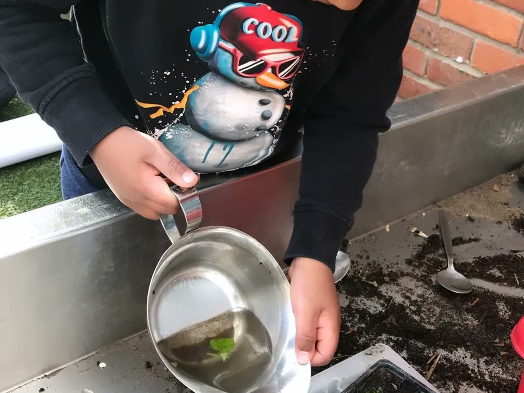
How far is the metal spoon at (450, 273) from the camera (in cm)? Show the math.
Opposite edges: (439, 210), (470, 292)
Real size parallel to the image plane ≈ 11.5 cm
Size in the image = √((470 − 439)² + (292 − 210)²) = 88 px
Focal length ≈ 620 px
Depth = focal length × real size ÷ size in the image = 620 × 11.5 ÷ 88 = 81.0 cm
